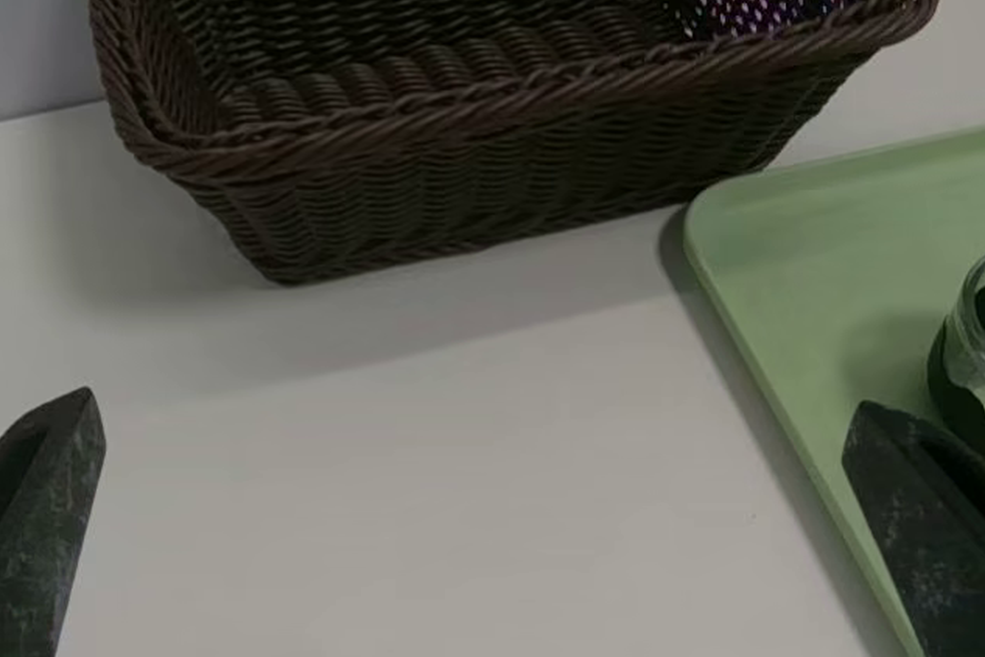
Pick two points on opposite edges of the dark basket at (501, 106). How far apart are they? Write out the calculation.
True span: about 26.6 cm
Opposite edges: (105, 87), (836, 87)
Span in the image = 836 - 105 = 731 px
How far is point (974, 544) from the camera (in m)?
0.097
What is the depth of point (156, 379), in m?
0.399
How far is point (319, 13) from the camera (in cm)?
47.1
